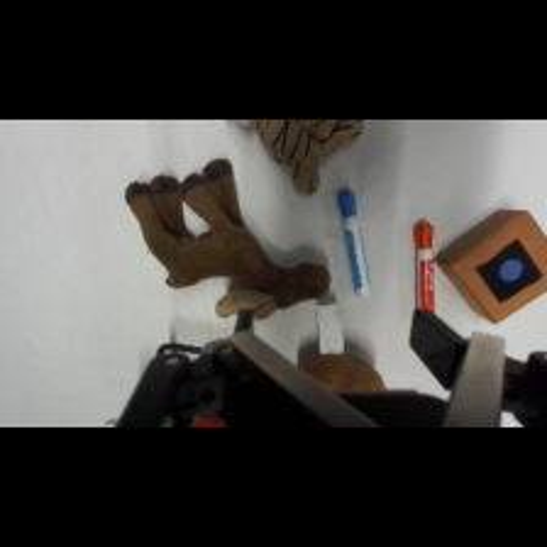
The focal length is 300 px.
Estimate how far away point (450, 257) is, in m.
0.315
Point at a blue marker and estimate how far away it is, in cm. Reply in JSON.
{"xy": [345, 199], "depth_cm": 31.8}
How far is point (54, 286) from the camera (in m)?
0.380
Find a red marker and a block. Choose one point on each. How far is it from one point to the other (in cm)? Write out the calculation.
Red marker: pixel (423, 233), depth ≈ 32.0 cm
Block: pixel (499, 267), depth ≈ 29.8 cm
Difference in the image plane ≈ 7.6 cm
Depth difference = 32.0 - 29.8 = 2.2 cm
Distance = √(difference in the image plane² + depth difference²) = √(7.6² + 2.2²) = 7.9 cm
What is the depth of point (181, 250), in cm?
31.2
